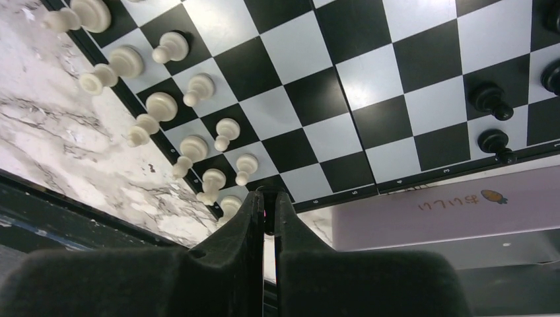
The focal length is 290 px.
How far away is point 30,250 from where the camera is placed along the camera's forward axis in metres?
0.356

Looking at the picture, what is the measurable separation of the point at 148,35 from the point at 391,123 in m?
0.156

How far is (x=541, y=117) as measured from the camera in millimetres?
168

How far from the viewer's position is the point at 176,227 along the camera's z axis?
0.989ft

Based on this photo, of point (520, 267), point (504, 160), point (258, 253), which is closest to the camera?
point (258, 253)

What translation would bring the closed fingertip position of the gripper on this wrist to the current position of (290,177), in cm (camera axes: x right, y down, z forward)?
(1.2, -0.6, 7.0)

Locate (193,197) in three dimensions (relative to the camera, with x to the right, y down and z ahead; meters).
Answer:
(-0.083, 0.035, 0.270)

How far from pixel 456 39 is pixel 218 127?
5.78 inches

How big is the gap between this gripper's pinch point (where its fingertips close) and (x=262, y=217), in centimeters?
4.1

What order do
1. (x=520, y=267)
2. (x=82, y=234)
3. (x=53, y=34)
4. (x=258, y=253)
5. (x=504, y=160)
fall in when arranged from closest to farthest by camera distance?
(x=258, y=253) < (x=504, y=160) < (x=53, y=34) < (x=520, y=267) < (x=82, y=234)

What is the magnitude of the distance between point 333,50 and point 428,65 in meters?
0.053

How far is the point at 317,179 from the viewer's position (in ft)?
0.713

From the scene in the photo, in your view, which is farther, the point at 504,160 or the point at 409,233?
the point at 409,233

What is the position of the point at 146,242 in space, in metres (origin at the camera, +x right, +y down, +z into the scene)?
(-0.150, 0.092, 0.319)

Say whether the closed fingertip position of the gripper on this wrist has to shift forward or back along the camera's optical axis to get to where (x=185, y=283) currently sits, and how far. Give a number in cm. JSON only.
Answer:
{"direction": "back", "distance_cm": 11.1}

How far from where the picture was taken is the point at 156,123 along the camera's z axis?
0.172 metres

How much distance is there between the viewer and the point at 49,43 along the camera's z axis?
0.194m

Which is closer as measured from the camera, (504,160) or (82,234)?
(504,160)

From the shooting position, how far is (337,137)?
193mm

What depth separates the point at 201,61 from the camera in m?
0.171

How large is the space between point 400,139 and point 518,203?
0.095 metres

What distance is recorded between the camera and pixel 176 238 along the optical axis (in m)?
0.313

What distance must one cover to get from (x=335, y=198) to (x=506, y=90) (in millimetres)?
129

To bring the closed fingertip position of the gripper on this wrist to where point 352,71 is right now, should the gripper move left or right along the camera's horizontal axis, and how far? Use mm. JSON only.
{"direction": "right", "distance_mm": 46}

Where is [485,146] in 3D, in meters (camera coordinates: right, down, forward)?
(0.128, -0.008, 0.178)

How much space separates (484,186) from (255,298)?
20.4cm

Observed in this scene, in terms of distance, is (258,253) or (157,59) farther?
(157,59)
